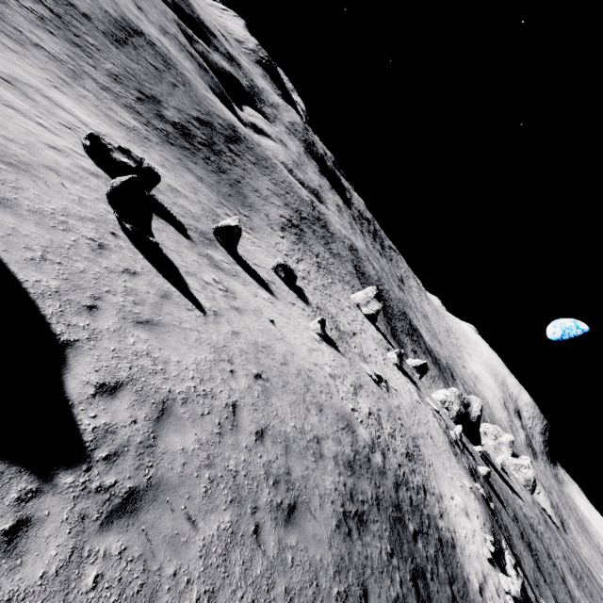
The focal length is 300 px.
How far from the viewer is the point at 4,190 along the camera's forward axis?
7.02 meters

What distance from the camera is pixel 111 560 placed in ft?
13.1

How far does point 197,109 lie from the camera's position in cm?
4559

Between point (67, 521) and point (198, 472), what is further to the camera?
point (198, 472)

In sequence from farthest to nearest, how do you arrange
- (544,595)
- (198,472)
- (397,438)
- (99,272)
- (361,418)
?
(544,595), (397,438), (361,418), (99,272), (198,472)

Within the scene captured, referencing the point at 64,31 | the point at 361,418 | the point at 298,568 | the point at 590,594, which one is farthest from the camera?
the point at 590,594

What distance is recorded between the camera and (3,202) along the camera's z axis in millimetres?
6699

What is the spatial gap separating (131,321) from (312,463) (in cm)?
675

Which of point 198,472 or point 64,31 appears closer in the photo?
point 198,472

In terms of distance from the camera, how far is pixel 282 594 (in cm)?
575

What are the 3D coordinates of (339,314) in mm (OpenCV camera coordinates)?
(4956, 1652, 39156)

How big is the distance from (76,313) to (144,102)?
1398 inches

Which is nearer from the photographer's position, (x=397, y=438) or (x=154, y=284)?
(x=154, y=284)

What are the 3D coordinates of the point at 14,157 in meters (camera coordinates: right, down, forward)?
(-8.22, -4.12, 8.64)

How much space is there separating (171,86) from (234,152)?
11.6m

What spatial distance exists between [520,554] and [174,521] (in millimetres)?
43971

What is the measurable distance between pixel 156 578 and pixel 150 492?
1116 mm

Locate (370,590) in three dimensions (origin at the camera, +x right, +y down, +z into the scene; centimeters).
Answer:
(186, 774, 808)

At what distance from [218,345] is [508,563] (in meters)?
21.9

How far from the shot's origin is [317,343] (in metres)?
22.2

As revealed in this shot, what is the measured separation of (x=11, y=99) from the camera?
1209 centimetres

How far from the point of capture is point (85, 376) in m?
5.33

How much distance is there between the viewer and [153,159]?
24.6 meters
